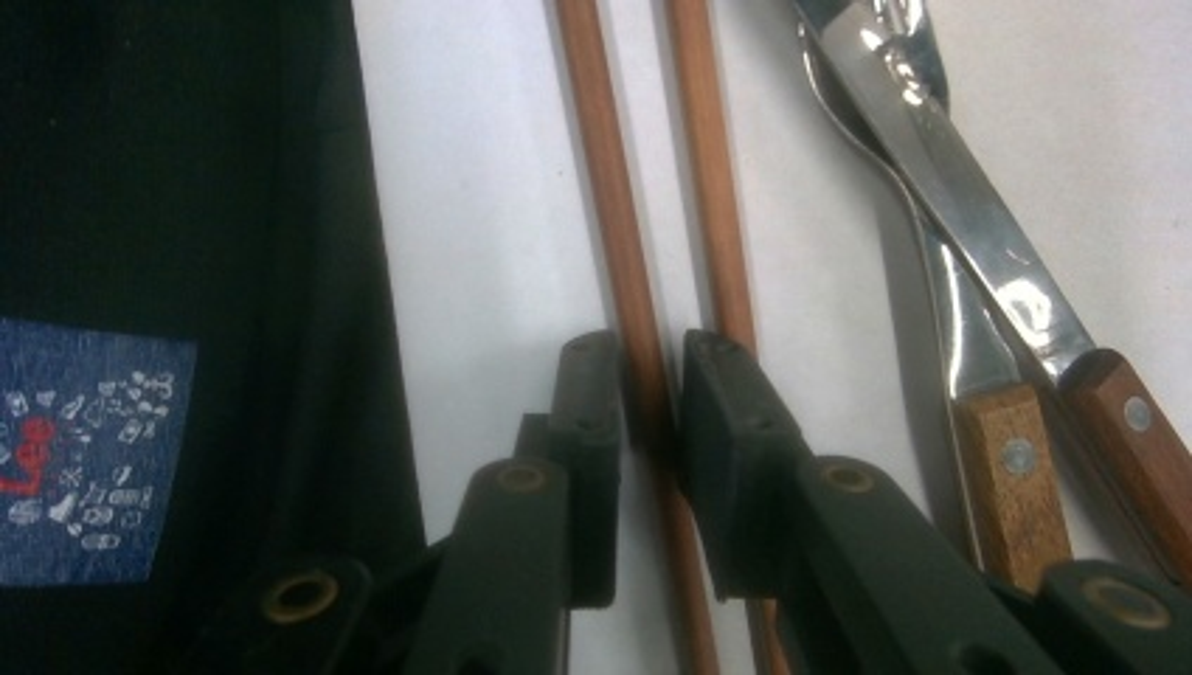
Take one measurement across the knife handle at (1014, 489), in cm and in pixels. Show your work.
True size ~ 1.3 cm
Edge pixels: (971, 498), (1056, 481)
Size in pixels = sqrt((1056 - 971)**2 + (498 - 481)**2) = 87 px
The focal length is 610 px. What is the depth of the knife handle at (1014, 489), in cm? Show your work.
Depth = focal length * true size / size in pixels = 610 * 1.3 / 87 = 9.1 cm
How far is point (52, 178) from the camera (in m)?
0.118
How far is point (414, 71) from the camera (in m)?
0.106
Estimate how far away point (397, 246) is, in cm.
10.7
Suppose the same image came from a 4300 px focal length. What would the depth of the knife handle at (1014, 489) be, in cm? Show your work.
Depth = focal length * true size / size in pixels = 4300 * 1.3 / 87 = 64.3 cm
